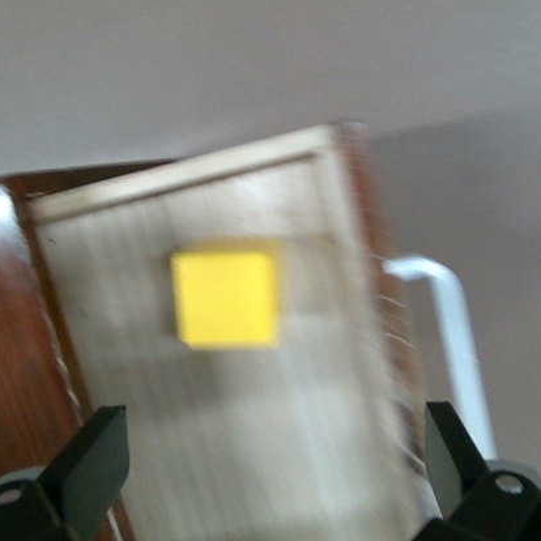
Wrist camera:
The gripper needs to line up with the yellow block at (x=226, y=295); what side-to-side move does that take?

26 millimetres to the left

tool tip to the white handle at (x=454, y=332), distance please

153 millimetres

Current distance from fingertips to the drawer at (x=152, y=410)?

142 millimetres

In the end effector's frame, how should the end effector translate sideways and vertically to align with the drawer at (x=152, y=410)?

75 millimetres to the left, 53 millimetres down

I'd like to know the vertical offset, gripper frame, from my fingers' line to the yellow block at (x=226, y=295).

23 millimetres up

